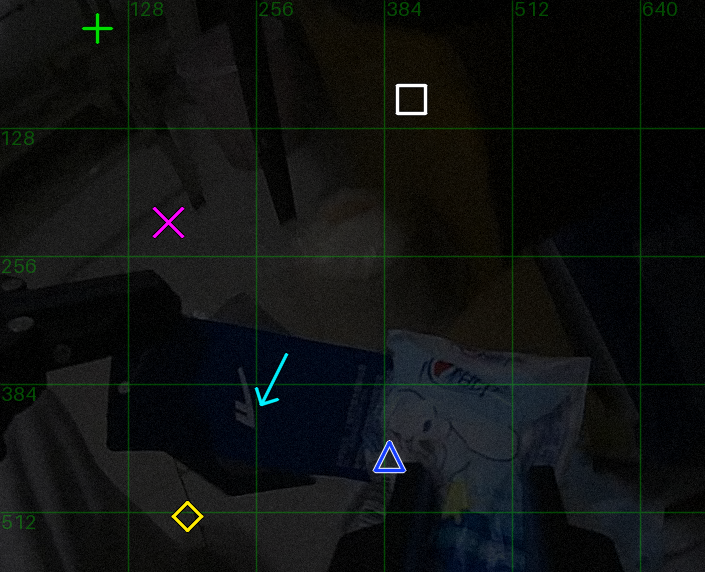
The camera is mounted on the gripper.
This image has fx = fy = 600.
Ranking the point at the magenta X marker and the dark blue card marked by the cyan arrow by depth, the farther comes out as the point at the magenta X marker.
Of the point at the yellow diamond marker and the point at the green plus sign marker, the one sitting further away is the point at the green plus sign marker.
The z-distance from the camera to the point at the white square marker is 0.611 metres.
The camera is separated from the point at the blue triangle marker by 0.134 metres.
